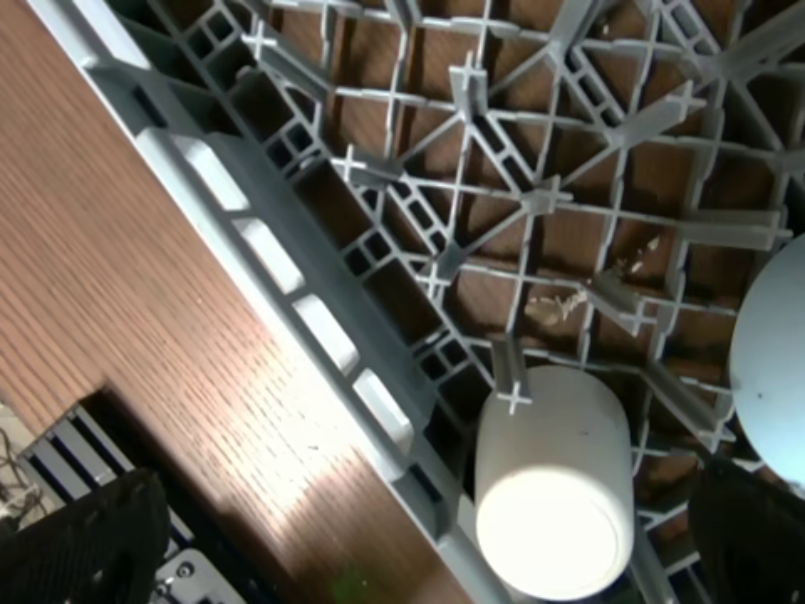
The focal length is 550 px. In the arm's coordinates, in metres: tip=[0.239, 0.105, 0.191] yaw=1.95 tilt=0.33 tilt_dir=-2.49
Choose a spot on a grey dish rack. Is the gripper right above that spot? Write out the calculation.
Grey dish rack: at (193, 116)
Spot straight below the gripper: (453, 315)
Gap right in the picture ~ -0.117 m
Gap up in the picture ~ 0.094 m
Picture right, in the arm's axes = (cos(yaw), sin(yaw)) = (cos(1.95), sin(1.95)) = (-0.370, 0.929)
Picture up, in the arm's axes = (-sin(yaw), cos(yaw)) = (-0.929, -0.370)
Move = gap right * picture right + gap up * picture up = -0.117 * (-0.370, 0.929) + 0.094 * (-0.929, -0.370) = (-0.044, -0.143) m
Target = tip + move = (0.239, 0.105) + (-0.044, -0.143) = (0.195, -0.038) m
Distance to move = sqrt((-0.044)**2 + (-0.143)**2) = 0.150 m
Lined up (within 0.02 m)? 0.150 >= 0.02, so no
